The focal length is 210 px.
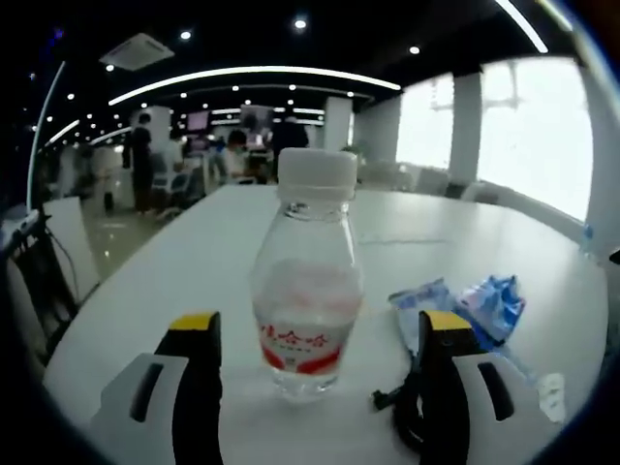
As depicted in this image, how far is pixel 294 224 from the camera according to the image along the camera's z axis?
7.7 cm

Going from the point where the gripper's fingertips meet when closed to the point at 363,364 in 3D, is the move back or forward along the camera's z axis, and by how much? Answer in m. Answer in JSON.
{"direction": "forward", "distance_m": 0.035}

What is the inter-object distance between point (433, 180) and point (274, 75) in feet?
13.88

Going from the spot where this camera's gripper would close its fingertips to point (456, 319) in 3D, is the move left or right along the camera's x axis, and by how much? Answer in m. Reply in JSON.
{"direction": "right", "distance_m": 0.076}

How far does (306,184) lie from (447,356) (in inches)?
3.50

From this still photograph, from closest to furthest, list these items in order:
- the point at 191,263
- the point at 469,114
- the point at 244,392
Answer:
the point at 244,392, the point at 191,263, the point at 469,114

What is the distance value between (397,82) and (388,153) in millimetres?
1811

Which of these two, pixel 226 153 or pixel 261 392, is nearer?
pixel 261 392

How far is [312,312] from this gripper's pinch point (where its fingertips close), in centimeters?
4.9

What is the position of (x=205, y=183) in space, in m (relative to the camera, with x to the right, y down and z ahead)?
(-1.870, -0.729, 3.017)

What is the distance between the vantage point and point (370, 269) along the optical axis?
0.32 m

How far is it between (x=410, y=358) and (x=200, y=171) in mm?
3610

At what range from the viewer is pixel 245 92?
441.2 cm

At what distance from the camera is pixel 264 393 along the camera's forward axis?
123mm

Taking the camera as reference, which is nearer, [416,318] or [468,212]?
[416,318]

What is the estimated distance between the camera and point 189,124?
246.5cm

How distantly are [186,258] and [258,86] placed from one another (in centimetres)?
524.2

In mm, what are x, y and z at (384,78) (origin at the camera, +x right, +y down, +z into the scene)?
(1504, -3370, 3604)

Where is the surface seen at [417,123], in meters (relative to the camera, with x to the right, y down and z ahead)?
(2.012, -2.105, 3.441)

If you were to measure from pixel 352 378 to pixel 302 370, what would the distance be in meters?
0.09

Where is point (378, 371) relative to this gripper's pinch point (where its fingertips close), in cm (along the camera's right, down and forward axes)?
(5.8, 8.3, 2.6)

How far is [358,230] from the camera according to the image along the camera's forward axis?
487 mm

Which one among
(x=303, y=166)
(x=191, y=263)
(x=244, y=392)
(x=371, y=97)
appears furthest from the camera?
(x=371, y=97)

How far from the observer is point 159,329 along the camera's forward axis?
0.15 m

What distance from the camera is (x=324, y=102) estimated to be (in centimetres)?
509.0

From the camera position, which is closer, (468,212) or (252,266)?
(252,266)

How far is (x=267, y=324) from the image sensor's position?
0.271 feet
